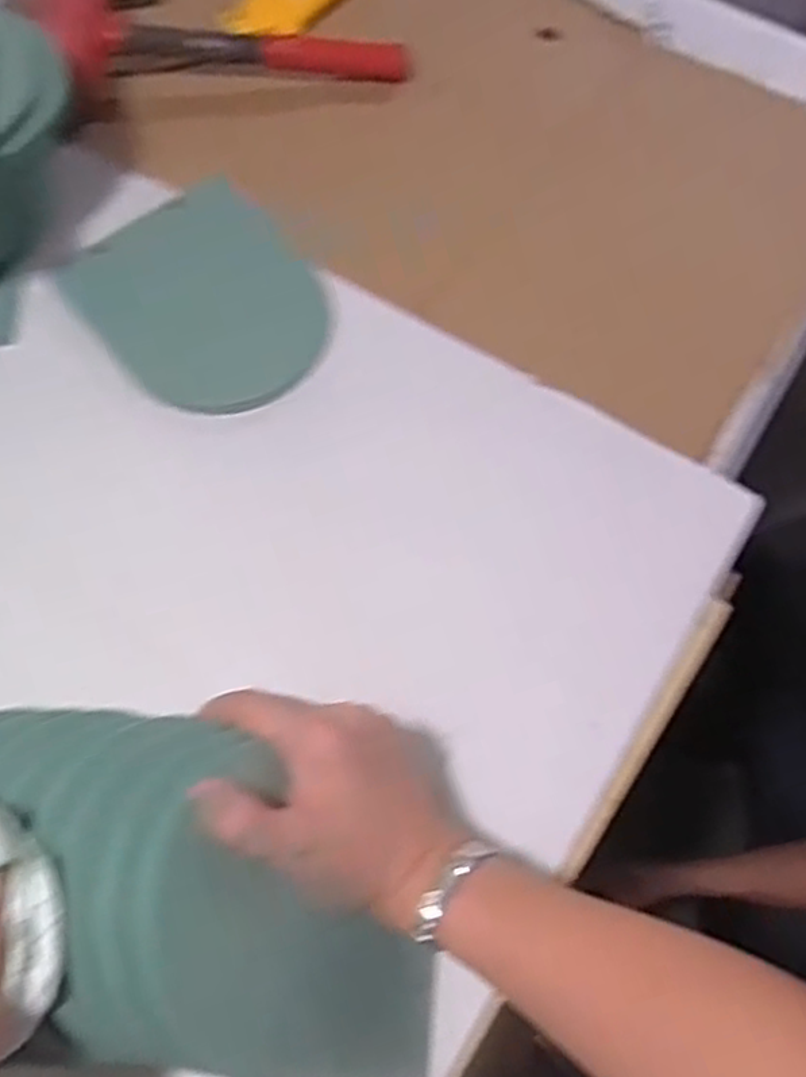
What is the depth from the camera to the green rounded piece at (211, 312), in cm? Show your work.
Opposite edges: (134, 222), (282, 396)
Actual size across the view ≈ 15.7 cm
Size in pixels = √((282 − 134)² + (396 − 222)²) = 228 px
Focal length ≈ 880 px
Depth = focal length × actual size / size in pixels = 880 × 15.7 / 228 = 60.6 cm
